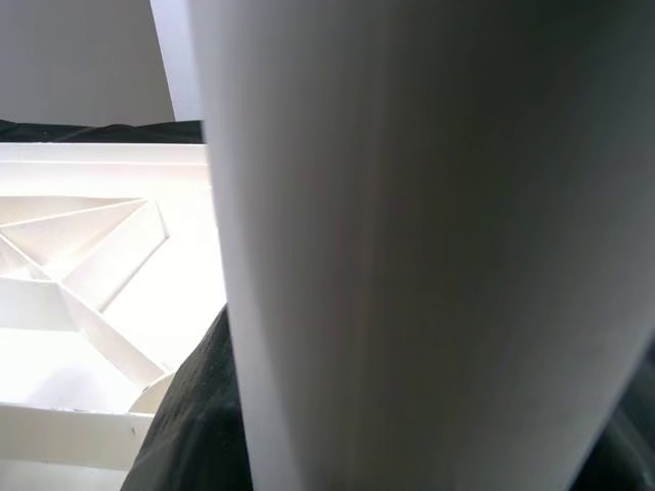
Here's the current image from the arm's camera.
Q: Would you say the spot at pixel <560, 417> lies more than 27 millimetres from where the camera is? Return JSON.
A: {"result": true}
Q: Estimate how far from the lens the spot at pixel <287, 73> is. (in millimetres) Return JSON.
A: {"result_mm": 49}
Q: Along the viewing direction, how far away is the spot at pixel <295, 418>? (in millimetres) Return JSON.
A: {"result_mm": 63}
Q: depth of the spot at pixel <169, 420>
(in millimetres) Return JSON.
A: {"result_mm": 61}
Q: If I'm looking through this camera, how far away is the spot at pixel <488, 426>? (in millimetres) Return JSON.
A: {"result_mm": 60}
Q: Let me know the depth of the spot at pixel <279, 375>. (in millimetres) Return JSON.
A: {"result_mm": 62}
